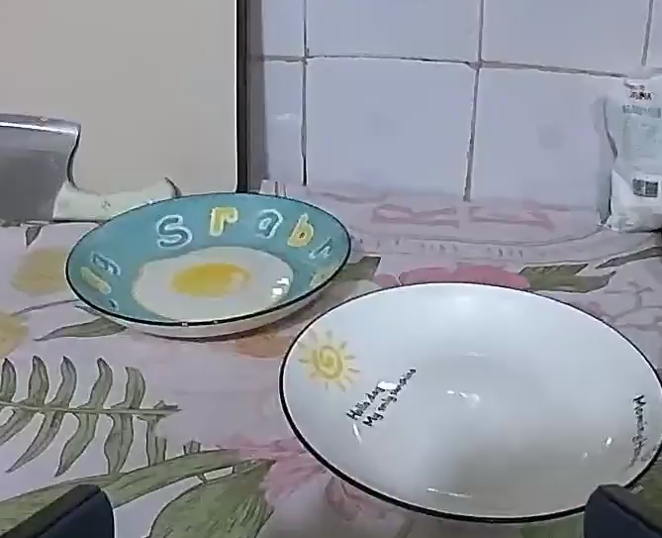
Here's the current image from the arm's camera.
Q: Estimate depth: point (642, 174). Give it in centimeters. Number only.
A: 60.0
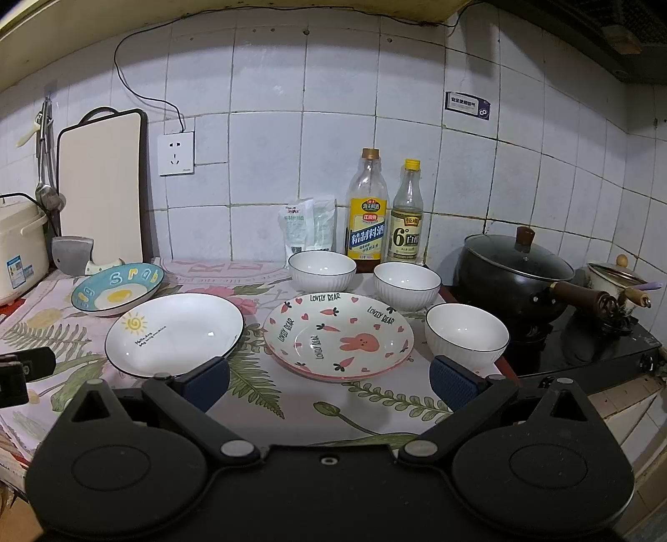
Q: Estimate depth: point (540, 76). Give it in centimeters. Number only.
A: 52.0
